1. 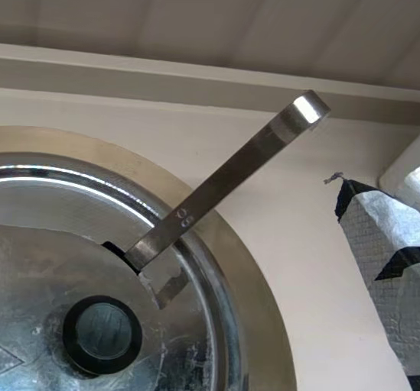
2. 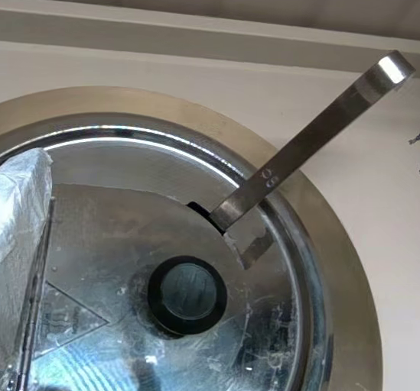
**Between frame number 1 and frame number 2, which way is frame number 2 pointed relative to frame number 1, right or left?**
left

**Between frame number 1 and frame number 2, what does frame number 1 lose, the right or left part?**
left

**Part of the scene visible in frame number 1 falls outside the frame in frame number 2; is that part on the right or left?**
right

